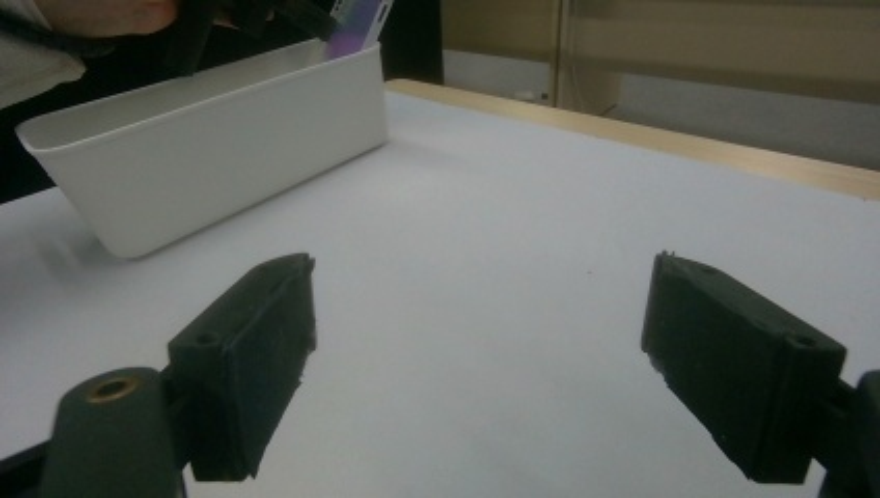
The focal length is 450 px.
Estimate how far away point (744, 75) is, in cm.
138.0
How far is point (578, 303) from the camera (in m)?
0.259
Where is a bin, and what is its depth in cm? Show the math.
Pixel: (227, 146)
Edges: (65, 195), (381, 74)
Span in pixels = √((381 − 65)² + (195 − 74)²) = 338 px
Real span ≈ 25.8 cm
Depth = focal length × real span / span in pixels = 450 × 25.8 / 338 = 34.3 cm
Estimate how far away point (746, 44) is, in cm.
133.5
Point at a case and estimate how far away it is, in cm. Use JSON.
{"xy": [358, 21], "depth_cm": 38.7}
